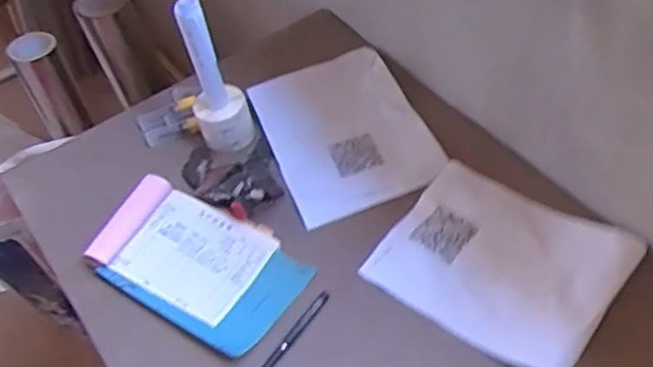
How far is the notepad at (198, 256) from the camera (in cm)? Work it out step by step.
Opposite edges: (117, 208), (284, 313)
True size ≈ 23.7 cm
Size in the image = √((284 - 117)² + (313 - 208)²) = 197 px
Focal length ≈ 660 px
Distance = focal length × true size / size in the image = 660 × 23.7 / 197 = 79.4 cm
